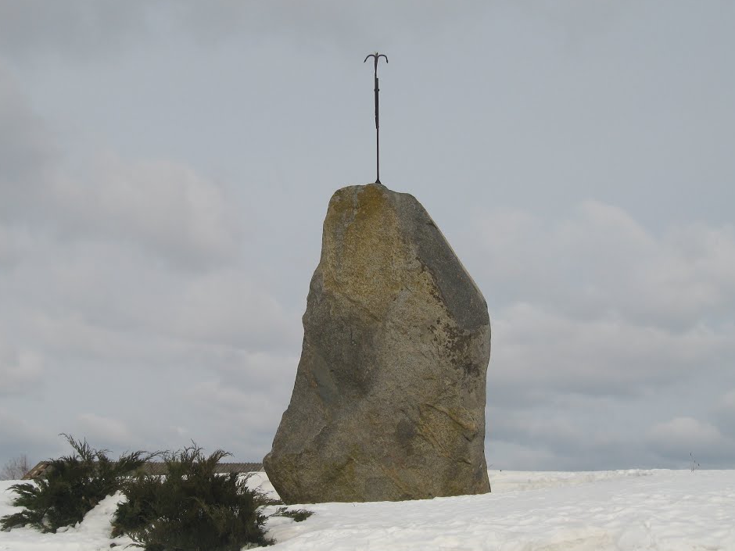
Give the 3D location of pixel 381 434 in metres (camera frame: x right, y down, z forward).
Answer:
(0.20, 2.16, 11.13)

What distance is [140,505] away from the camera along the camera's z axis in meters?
10.4

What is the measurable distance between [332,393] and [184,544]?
3.34 m

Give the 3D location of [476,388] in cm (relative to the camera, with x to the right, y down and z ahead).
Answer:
(154, 158, 1155)

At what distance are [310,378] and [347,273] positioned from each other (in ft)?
5.32

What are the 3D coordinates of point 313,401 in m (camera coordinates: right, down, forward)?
(-0.77, 1.80, 11.72)

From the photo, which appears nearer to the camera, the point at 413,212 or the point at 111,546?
the point at 111,546

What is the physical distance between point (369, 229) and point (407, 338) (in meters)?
1.71

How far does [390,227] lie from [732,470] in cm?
559

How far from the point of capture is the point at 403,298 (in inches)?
448

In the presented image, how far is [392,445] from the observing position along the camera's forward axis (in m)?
11.1

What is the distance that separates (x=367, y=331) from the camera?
37.5 ft

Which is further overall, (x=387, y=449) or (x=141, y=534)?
(x=387, y=449)

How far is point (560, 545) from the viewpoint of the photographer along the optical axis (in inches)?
271

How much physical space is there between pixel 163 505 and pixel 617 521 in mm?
5018

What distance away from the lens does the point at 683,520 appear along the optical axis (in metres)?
6.98

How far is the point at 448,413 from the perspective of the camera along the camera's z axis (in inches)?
439

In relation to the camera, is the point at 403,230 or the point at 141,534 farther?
the point at 403,230

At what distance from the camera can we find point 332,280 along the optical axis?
11.8 m

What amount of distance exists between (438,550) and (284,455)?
4.70 meters

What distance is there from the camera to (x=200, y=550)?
879 cm
